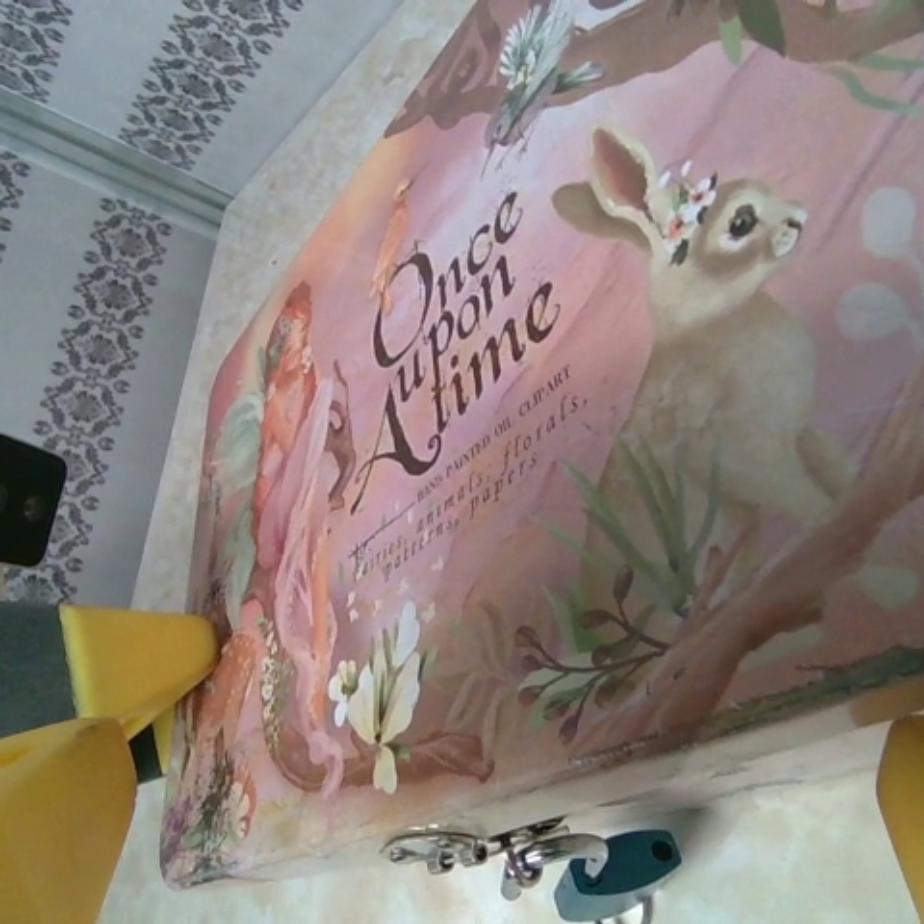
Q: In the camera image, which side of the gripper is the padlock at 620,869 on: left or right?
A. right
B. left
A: A
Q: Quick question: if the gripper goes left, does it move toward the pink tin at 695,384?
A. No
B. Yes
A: A
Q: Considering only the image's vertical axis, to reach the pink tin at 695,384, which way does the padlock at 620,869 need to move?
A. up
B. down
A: A
